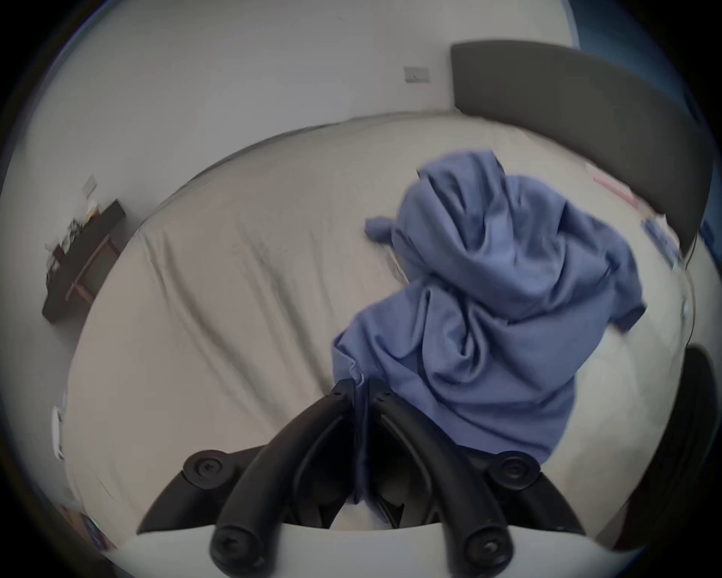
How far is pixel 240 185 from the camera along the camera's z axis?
478mm

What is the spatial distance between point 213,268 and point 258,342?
162mm

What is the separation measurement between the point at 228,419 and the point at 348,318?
0.131 metres

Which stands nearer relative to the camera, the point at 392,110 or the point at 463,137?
the point at 463,137

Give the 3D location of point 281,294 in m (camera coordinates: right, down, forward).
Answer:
(-0.078, 0.004, 0.200)

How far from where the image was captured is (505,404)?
0.101 meters

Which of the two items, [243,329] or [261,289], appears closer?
[243,329]

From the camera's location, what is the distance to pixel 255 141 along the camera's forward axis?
0.894 metres

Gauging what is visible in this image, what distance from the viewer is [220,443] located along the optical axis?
0.374 feet

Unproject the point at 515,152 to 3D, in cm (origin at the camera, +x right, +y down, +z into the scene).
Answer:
(41.3, -37.0, 39.5)

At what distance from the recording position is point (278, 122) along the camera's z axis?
2.840 feet

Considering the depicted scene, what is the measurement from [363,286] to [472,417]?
0.452 feet

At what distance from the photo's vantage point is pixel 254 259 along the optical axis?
0.801 ft

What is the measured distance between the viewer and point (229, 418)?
5.04 inches

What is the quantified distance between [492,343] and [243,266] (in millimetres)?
268

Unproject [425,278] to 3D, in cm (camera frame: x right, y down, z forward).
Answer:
(4.7, -0.8, 15.3)

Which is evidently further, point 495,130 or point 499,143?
point 495,130

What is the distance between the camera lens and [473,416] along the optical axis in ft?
0.360

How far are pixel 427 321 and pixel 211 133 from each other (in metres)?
1.360

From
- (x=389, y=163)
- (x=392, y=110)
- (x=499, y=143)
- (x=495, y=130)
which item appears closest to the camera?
(x=389, y=163)

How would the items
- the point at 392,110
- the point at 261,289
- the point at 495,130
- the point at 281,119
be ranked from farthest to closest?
the point at 392,110
the point at 281,119
the point at 495,130
the point at 261,289

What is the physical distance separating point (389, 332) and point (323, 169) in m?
0.412

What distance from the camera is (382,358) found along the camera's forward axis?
121 millimetres
